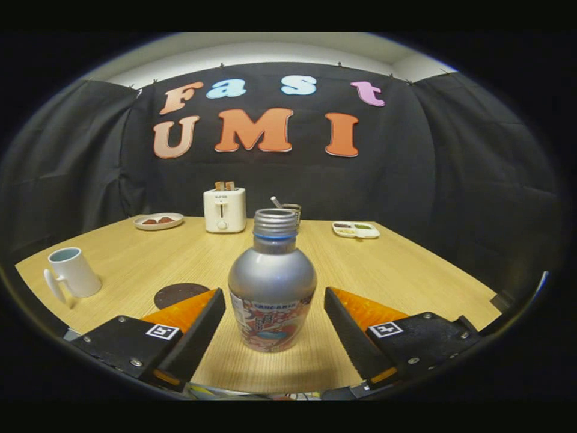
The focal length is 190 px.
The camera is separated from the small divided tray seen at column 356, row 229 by 28.7 in.
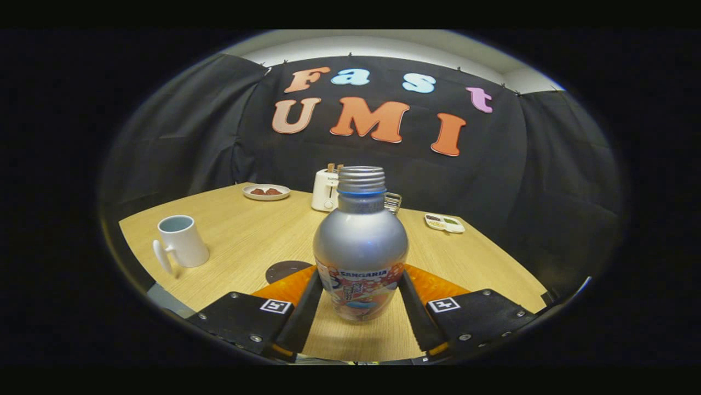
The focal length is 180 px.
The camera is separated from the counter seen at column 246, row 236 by 14.5 in.
